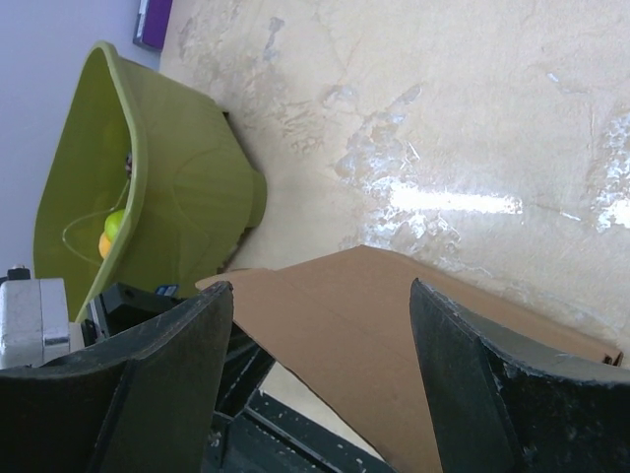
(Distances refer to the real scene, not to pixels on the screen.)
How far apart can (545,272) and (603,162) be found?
0.260 feet

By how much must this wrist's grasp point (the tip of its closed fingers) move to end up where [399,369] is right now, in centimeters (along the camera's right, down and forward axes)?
(3.7, 4.0, 2.8)

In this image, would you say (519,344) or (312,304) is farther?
(312,304)

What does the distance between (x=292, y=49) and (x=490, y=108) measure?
267 mm

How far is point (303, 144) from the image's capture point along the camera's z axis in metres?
0.440

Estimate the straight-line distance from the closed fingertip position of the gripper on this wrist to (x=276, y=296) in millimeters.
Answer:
81

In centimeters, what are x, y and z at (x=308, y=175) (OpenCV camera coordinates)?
(-1.6, -7.4, 43.1)

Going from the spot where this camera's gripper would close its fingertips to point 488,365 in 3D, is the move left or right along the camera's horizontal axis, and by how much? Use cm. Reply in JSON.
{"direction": "right", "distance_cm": 3.5}

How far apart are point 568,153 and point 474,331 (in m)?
0.227

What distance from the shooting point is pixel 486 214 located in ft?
0.966

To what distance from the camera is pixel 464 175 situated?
1.013 feet

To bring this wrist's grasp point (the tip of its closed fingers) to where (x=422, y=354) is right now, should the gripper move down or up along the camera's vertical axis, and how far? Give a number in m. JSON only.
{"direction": "down", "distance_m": 0.019}

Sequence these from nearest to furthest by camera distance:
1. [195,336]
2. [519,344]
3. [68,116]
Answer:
[519,344]
[195,336]
[68,116]

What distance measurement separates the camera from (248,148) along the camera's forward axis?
0.512 m

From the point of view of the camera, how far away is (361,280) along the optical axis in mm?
260

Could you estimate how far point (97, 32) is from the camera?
0.687m

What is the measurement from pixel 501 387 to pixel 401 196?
0.941ft

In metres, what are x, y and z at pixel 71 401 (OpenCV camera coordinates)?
(-0.036, 0.023, 0.054)

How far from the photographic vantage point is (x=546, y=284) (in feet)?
0.865

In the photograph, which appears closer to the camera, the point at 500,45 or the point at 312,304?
the point at 312,304

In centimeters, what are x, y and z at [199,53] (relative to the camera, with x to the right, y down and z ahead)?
(-20.1, -30.6, 62.4)

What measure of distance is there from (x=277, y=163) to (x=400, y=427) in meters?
0.375

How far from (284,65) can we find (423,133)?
0.743 ft

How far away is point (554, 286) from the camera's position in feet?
0.854

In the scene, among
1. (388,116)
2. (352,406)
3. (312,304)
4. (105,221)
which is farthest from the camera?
(105,221)

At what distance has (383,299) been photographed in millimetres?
239
